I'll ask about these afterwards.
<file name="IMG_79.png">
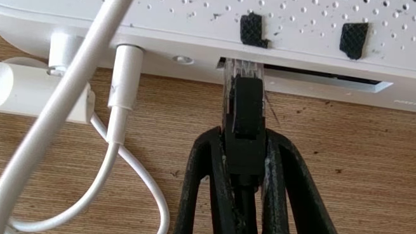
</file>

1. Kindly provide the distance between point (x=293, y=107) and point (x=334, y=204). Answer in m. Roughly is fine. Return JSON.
{"estimate_m": 0.04}
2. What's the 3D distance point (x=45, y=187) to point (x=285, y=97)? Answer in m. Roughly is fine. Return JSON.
{"estimate_m": 0.09}
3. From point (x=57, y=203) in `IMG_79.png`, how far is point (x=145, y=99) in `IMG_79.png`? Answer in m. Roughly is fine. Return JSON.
{"estimate_m": 0.05}
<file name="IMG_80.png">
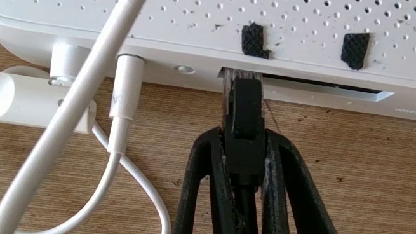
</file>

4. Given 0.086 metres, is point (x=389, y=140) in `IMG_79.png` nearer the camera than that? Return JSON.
{"estimate": false}
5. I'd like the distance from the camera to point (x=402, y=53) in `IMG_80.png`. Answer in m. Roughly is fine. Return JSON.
{"estimate_m": 0.13}
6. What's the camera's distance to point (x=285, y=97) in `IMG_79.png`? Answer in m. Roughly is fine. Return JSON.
{"estimate_m": 0.16}
